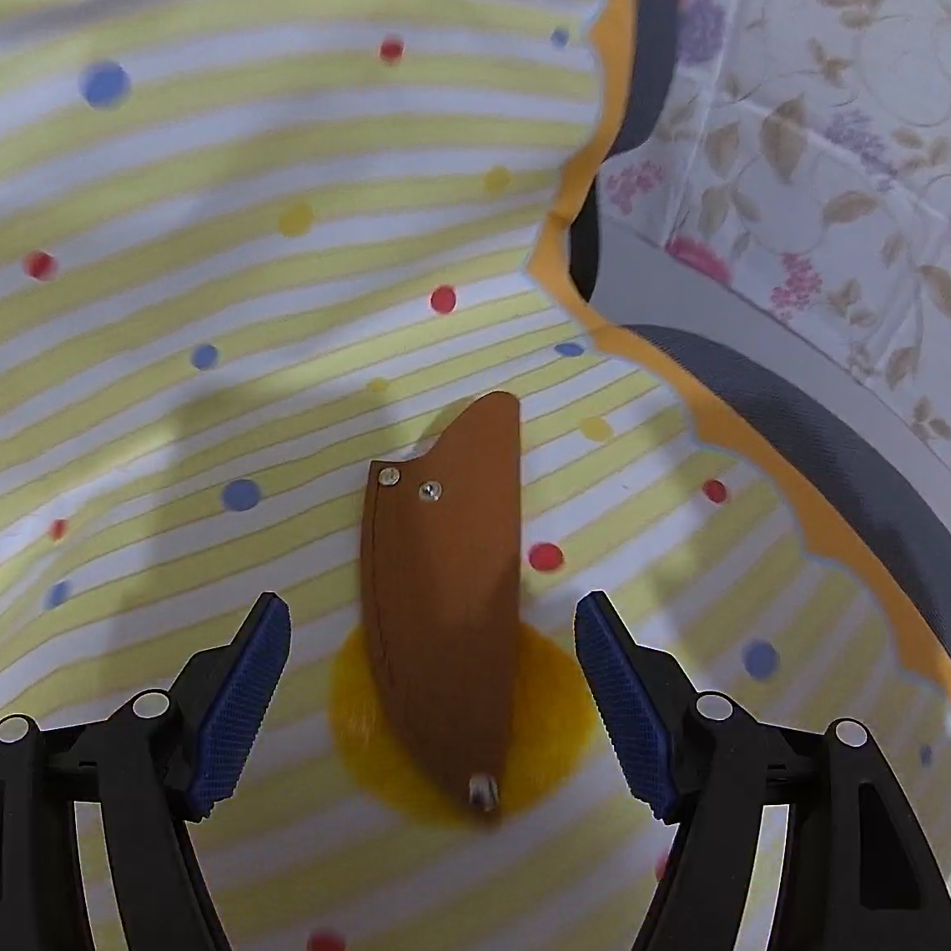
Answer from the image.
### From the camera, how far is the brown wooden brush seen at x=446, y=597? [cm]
~15.3 cm

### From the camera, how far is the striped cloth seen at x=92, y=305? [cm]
~14.1 cm

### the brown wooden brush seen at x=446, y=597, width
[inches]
~1.9 in

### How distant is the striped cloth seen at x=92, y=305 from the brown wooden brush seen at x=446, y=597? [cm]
~15.3 cm

